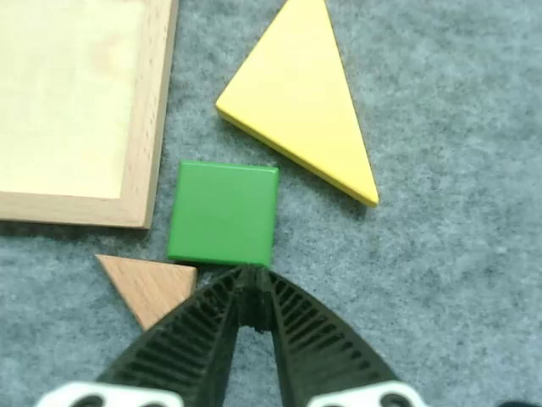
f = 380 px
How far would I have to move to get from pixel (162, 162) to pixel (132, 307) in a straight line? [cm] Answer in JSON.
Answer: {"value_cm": 5.3}
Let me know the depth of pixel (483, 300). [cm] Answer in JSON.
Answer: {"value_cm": 13.7}
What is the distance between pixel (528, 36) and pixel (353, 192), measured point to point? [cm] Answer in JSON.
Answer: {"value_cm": 10.1}
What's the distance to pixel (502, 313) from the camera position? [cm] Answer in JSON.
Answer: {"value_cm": 13.7}
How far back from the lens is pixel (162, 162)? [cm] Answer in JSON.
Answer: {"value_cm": 14.4}
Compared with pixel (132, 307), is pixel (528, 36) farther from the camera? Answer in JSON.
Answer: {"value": true}
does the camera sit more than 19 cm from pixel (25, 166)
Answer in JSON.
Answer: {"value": false}
